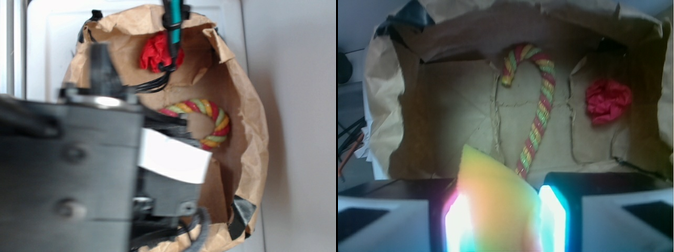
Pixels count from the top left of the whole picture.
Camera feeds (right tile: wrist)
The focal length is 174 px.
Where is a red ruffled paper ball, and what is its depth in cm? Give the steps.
Location: (608, 100)
Opposite edges: (607, 79), (610, 122)
Size in pixels = √((610 - 607)² + (122 - 79)²) = 43 px
Real size ≈ 5.3 cm
Distance from the camera = focal length × real size / size in pixels = 174 × 5.3 / 43 = 21.4 cm
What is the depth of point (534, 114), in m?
0.24
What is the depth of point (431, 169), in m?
0.22
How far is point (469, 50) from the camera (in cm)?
23.5
